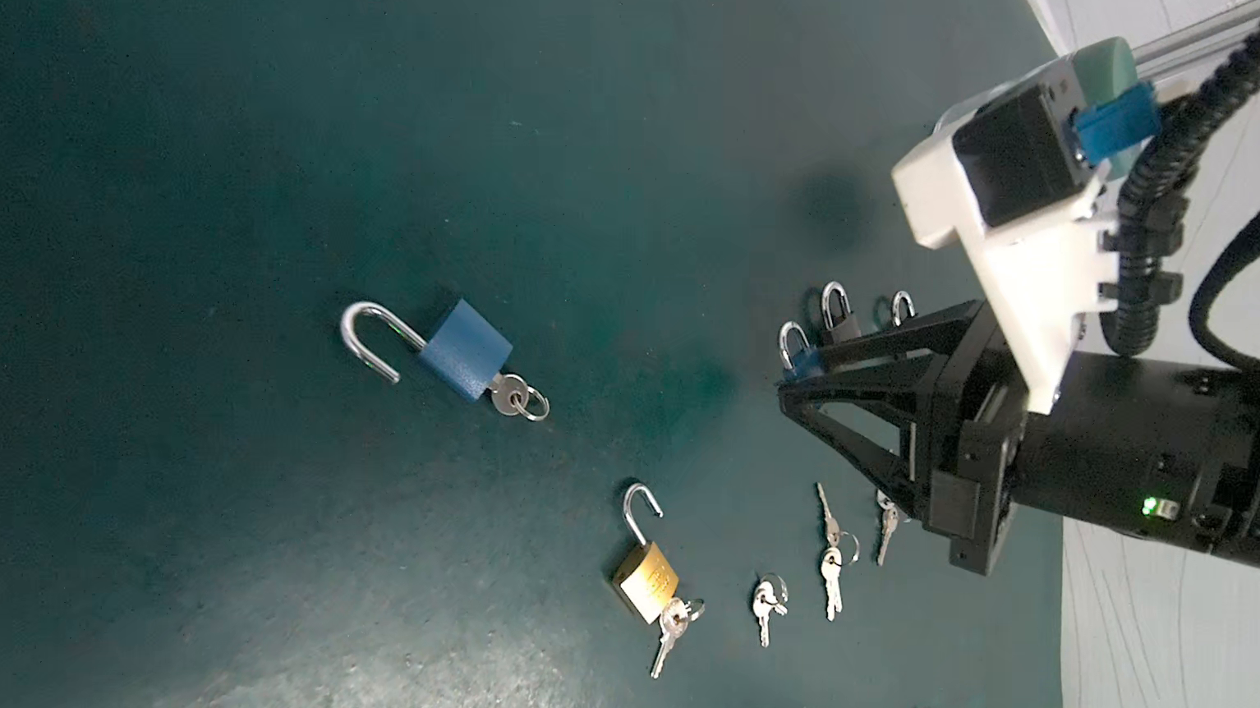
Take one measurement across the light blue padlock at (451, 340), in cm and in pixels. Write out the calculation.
Real size ≈ 2.5 cm
Endpoints: (442, 377), (463, 301)
Size in the image = √((463 − 442)² + (377 − 301)²) = 79 px
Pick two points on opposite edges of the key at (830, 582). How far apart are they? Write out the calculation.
Real size ≈ 4.3 cm
Endpoints: (830, 547), (831, 621)
Size in the image = √((831 − 830)² + (621 − 547)²) = 74 px
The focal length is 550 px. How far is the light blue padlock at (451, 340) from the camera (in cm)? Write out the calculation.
Distance = focal length × real size ÷ size in the image = 550 × 2.5 ÷ 79 = 17.4 cm
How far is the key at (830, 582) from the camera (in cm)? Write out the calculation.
Distance = focal length × real size ÷ size in the image = 550 × 4.3 ÷ 74 = 32.0 cm
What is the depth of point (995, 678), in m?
0.49
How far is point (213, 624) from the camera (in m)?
0.15
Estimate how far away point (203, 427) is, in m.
0.15
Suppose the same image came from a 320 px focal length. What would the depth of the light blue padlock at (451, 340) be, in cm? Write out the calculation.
Distance = focal length × real size ÷ size in the image = 320 × 2.5 ÷ 79 = 10.1 cm
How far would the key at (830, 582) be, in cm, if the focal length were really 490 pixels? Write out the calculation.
Distance = focal length × real size ÷ size in the image = 490 × 4.3 ÷ 74 = 28.5 cm
